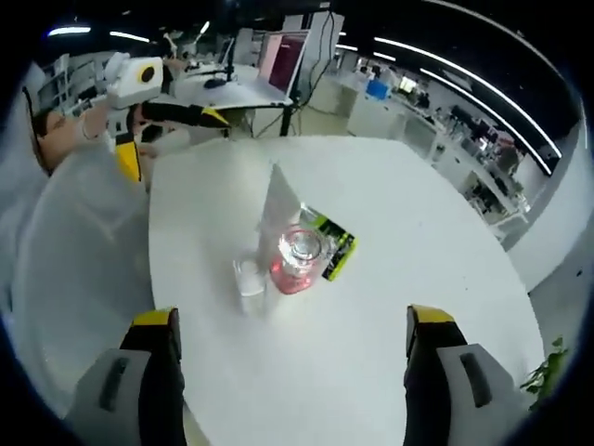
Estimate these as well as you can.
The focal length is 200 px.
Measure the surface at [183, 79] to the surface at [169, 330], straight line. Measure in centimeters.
201 cm
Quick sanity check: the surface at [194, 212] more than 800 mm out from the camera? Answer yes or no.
no
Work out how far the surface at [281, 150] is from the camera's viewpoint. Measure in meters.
0.56 m
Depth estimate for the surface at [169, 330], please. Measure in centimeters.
7 cm
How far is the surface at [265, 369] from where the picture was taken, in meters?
0.20 m
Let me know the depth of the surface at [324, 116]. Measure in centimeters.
313 cm
